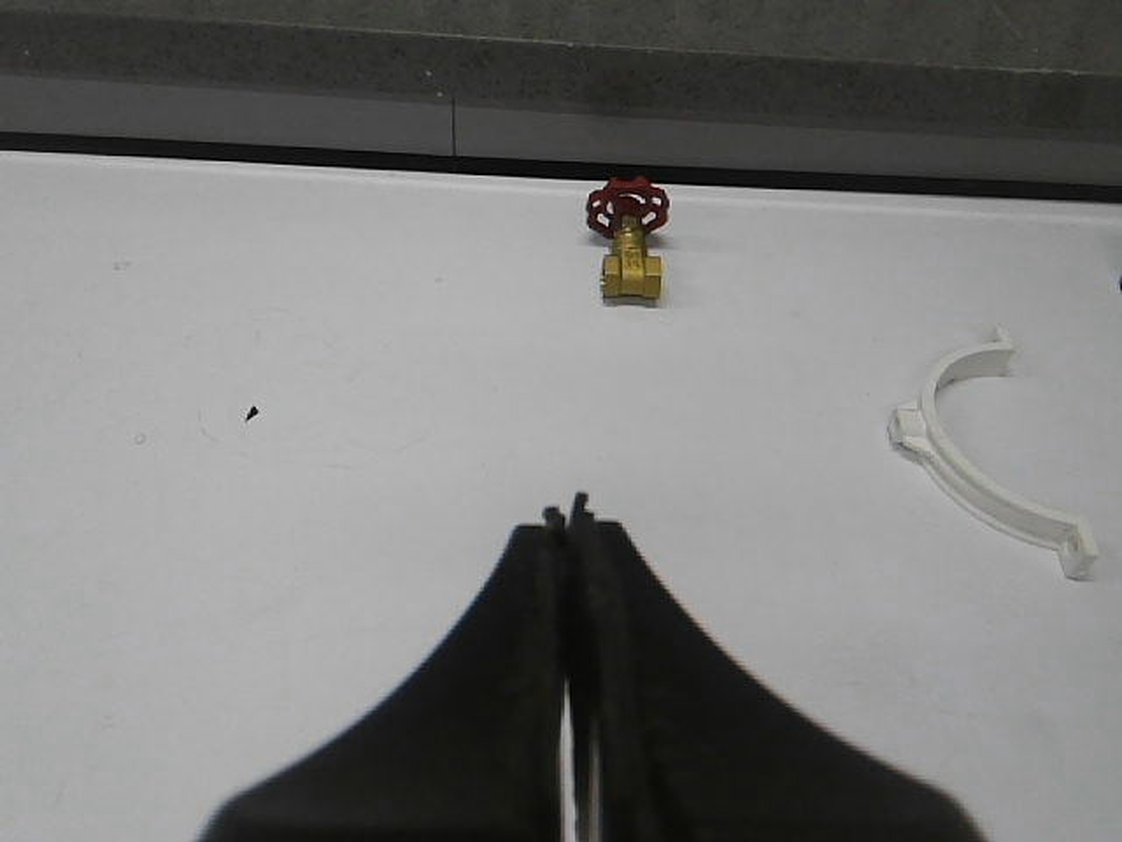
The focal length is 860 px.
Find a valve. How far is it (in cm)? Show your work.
Pixel: (624, 209)
Opposite edges: (623, 299), (628, 179)
Apparent size = sqrt((628 - 623)**2 + (299 - 179)**2) = 120 px
Physical size ~ 7.6 cm
Distance from the camera = focal length * physical size / apparent size = 860 * 7.6 / 120 = 54.5 cm
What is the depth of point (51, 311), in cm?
47.7
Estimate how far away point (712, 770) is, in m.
0.063
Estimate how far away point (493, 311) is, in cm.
49.9
